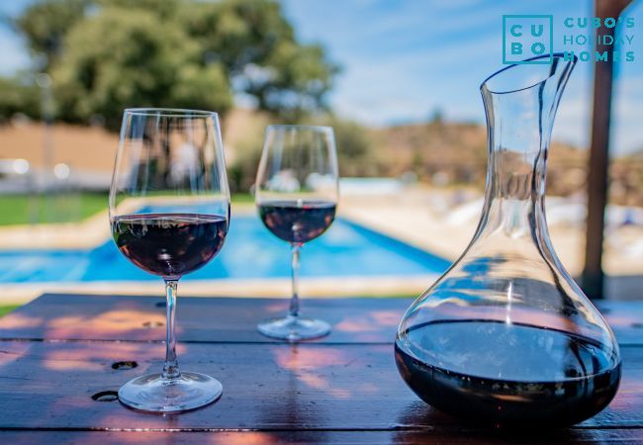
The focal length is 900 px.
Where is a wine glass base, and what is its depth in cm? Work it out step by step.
Pixel: (170, 393)
Opposite edges: (119, 395), (222, 390)
Span in pixels = √((222 - 119)² + (395 - 390)²) = 103 px
Actual span ≈ 7.3 cm
Depth = focal length · actual span / span in pixels = 900 · 7.3 / 103 = 63.8 cm
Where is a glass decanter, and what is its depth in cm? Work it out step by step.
Pixel: (511, 285)
Opposite edges: (503, 424), (523, 65)
Span in pixels = √((523 - 503)² + (424 - 65)²) = 360 px
Actual span ≈ 24.6 cm
Depth = focal length · actual span / span in pixels = 900 · 24.6 / 360 = 61.5 cm
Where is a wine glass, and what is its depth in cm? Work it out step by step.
Pixel: (169, 227)
Opposite edges: (169, 109), (169, 411)
Span in pixels = 411 - 109 = 302 px
Actual span ≈ 21.9 cm
Depth = focal length · actual span / span in pixels = 900 · 21.9 / 302 = 65.3 cm
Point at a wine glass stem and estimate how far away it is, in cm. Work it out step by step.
Pixel: (170, 332)
Opposite edges: (170, 279), (170, 378)
Span in pixels = 378 - 279 = 99 px
Actual span ≈ 7.2 cm
Depth = focal length · actual span / span in pixels = 900 · 7.2 / 99 = 65.5 cm
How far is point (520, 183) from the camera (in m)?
0.62
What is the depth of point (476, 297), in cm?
63.2
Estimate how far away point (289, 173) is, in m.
0.90
